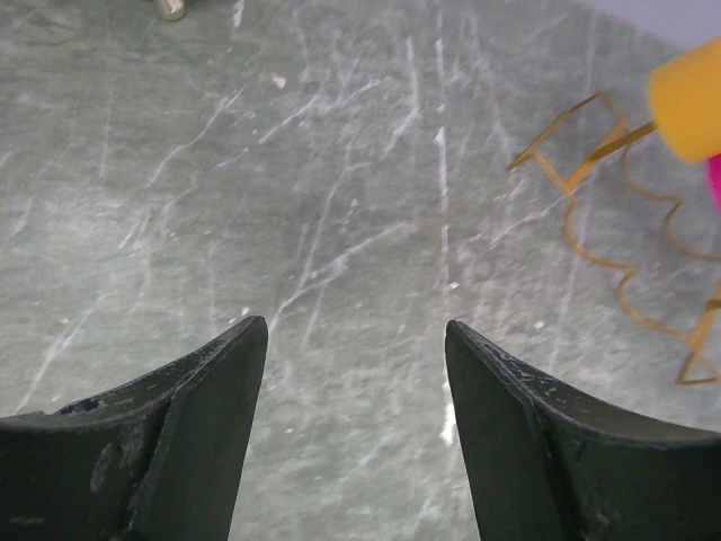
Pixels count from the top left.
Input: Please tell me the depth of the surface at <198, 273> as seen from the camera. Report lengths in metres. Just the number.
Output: 0.35
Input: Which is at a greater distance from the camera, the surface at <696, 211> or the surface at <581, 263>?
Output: surface at <696, 211>
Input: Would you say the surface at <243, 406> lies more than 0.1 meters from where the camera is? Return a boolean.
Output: True
